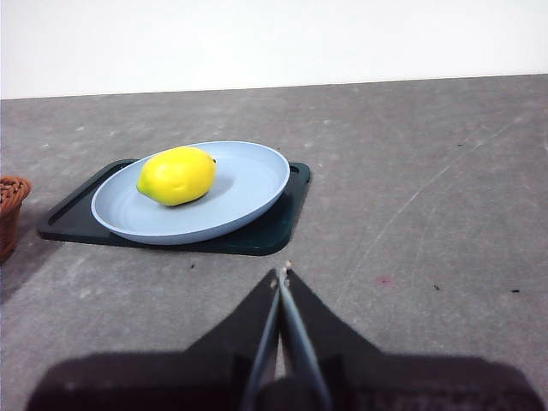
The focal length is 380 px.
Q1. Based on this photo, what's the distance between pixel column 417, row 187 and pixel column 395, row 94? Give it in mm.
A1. They're about 305 millimeters apart.

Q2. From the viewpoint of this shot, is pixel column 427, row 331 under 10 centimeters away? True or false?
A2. False.

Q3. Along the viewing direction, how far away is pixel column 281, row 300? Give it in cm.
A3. It's roughly 11 centimeters from the lens.

